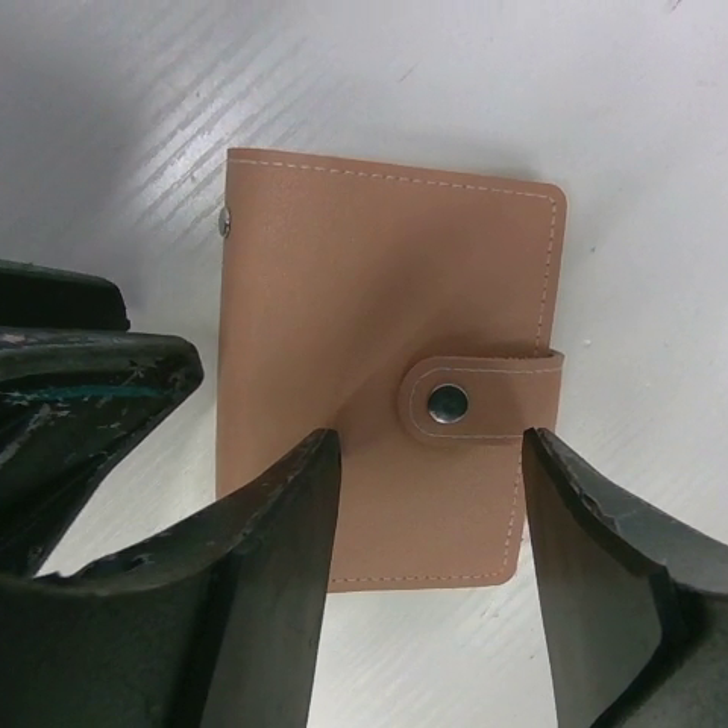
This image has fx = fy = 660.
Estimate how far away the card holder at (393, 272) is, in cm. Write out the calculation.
Physical size: about 10.3 cm
Opposite edges: (380, 589), (399, 165)
Size in the image = sqrt((399 - 380)^2 + (589 - 165)^2) = 424 px
Distance = focal length * physical size / size in the image = 660 * 10.3 / 424 = 16.0 cm
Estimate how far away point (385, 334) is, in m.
0.150
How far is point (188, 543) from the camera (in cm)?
8.2
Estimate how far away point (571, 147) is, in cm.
16.4
